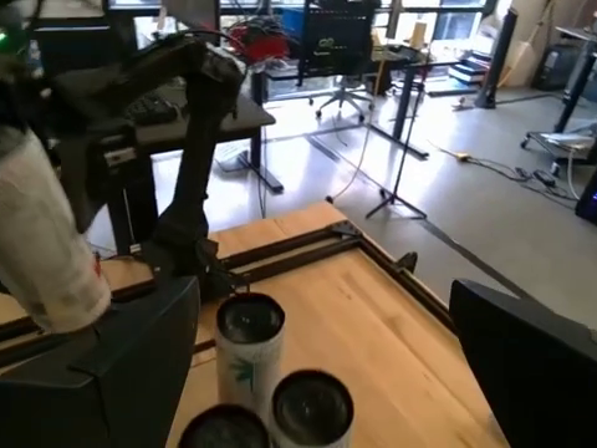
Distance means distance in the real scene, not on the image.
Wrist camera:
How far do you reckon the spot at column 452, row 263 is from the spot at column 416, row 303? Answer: 167 centimetres
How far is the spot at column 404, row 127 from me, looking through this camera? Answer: 378 centimetres
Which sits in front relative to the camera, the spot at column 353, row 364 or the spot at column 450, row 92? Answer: the spot at column 353, row 364
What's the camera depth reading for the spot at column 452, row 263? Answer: 230 centimetres
